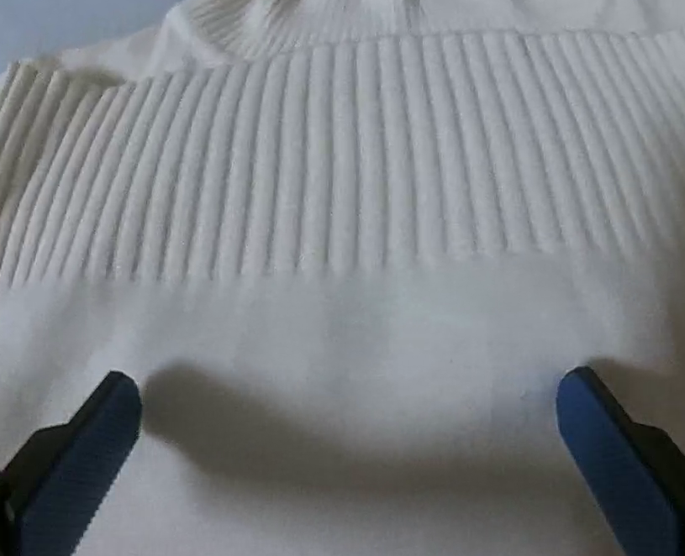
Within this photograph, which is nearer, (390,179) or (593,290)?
(593,290)

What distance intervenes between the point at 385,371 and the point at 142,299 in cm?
6.8

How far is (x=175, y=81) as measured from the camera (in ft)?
0.565

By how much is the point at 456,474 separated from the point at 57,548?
84 mm

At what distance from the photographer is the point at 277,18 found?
0.185m

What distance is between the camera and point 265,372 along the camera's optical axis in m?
0.124

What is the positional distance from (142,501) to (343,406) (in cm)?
5.6

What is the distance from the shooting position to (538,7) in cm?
17.8

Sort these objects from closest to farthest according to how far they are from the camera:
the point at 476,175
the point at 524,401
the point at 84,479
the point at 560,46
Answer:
the point at 84,479, the point at 524,401, the point at 476,175, the point at 560,46

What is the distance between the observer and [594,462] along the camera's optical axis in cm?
9.1

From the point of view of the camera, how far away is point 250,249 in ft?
0.461

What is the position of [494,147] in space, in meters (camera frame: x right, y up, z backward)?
(0.044, 0.037, -0.141)

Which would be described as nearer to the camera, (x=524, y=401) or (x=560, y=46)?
(x=524, y=401)

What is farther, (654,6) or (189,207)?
(654,6)

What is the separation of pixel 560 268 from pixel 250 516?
9.6 cm

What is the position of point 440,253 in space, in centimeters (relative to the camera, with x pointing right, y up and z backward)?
(2.5, 0.6, -13.0)

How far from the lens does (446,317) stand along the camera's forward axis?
0.407 ft

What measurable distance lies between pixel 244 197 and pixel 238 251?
1.8 centimetres

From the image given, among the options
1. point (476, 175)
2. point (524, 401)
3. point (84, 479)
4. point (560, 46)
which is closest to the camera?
point (84, 479)

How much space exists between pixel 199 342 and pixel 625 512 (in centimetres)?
10.4

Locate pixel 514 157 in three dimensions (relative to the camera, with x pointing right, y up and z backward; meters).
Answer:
(0.049, 0.033, -0.138)

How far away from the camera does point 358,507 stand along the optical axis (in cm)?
10.9

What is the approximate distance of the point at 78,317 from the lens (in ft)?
0.432
